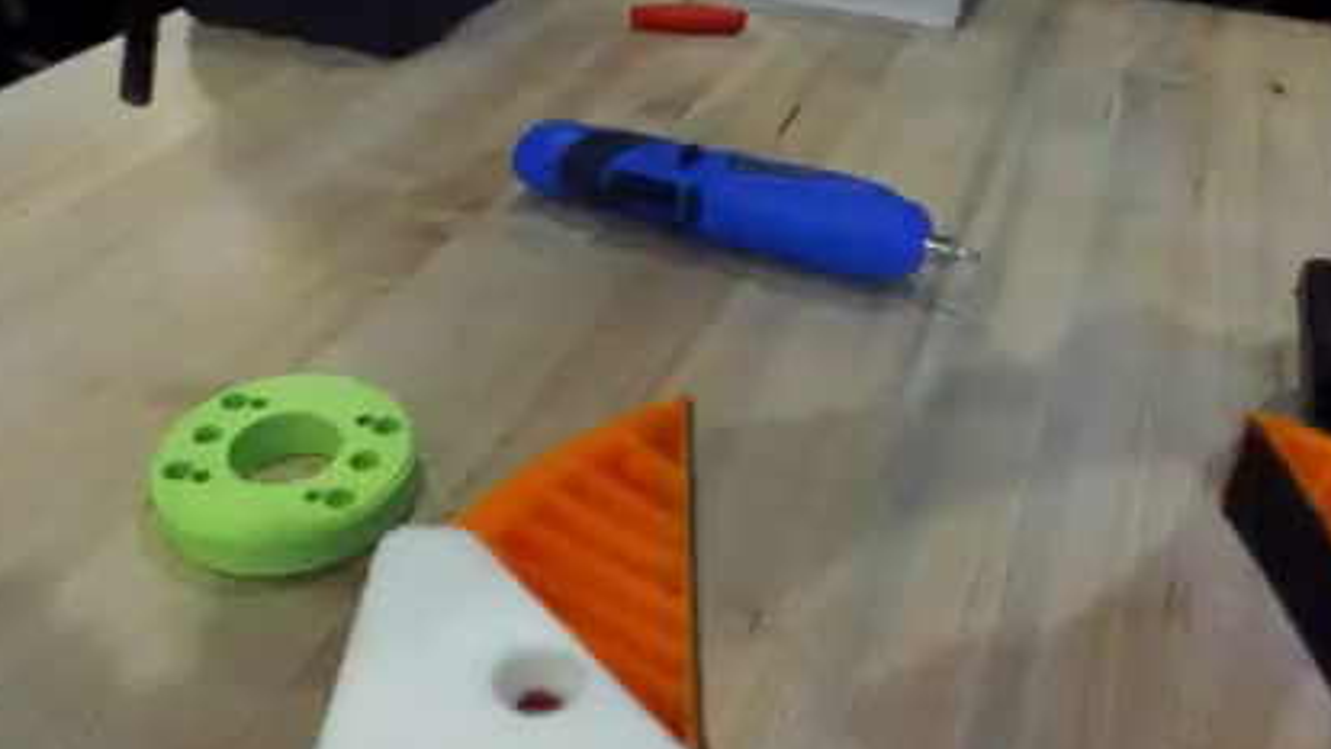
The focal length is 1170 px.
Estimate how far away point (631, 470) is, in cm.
17.6
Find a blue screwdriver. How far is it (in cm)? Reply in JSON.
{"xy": [831, 223], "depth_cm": 51.6}
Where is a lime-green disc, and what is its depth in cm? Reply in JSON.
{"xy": [287, 464], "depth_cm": 42.1}
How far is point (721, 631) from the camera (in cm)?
37.2
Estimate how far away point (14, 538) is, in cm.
39.0
